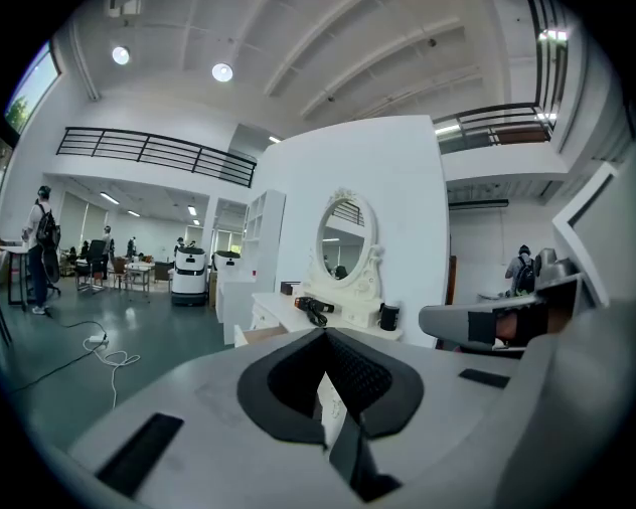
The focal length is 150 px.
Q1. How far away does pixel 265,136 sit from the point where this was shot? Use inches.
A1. 161.5

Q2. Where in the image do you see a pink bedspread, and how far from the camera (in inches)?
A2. not in this picture

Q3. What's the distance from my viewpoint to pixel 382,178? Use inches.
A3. 34.1

